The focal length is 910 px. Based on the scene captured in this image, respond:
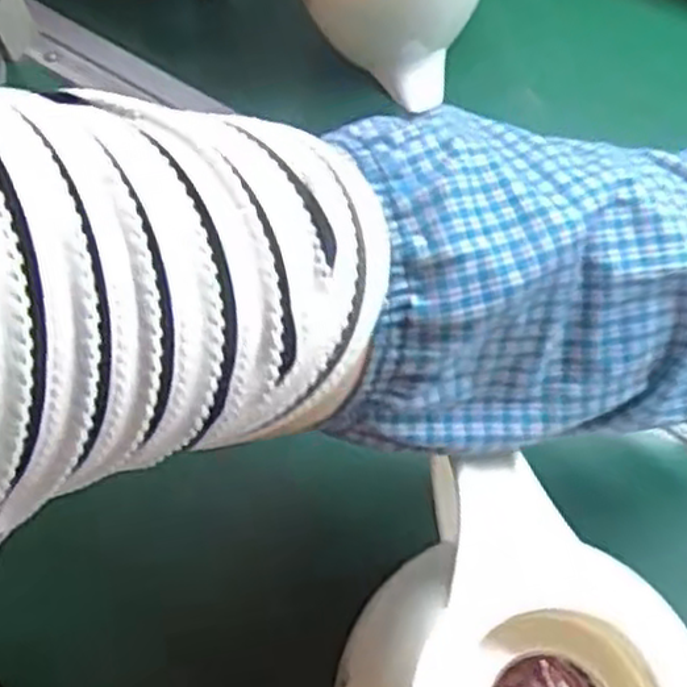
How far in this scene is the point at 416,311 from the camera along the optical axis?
0.911ft

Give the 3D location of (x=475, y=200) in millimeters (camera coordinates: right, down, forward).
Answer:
(42, -45, 283)

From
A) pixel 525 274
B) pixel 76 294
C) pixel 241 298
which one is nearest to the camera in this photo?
pixel 76 294

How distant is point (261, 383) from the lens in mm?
255

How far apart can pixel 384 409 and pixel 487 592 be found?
2.79 inches

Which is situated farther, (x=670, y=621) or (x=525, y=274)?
(x=670, y=621)

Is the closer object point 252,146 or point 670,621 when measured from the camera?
point 252,146

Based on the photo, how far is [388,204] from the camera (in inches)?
11.01

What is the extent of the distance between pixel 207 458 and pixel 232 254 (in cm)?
26.5

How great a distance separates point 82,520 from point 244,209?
0.289 metres

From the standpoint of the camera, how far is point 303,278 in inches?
9.90

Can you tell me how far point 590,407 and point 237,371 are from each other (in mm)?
133

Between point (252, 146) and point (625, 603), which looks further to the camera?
point (625, 603)

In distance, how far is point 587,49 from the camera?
63.5 centimetres

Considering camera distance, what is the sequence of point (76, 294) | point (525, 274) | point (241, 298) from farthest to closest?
point (525, 274), point (241, 298), point (76, 294)

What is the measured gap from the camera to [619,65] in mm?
635

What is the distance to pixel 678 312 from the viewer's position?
1.024 ft

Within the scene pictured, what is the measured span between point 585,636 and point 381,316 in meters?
0.121

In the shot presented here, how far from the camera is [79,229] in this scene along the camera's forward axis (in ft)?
0.698

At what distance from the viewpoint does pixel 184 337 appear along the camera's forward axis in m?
0.234

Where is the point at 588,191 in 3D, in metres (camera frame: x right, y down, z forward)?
(0.080, -0.050, 0.292)

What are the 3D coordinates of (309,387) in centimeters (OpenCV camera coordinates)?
(-1.0, 1.2, 27.4)

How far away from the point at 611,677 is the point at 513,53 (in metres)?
0.468
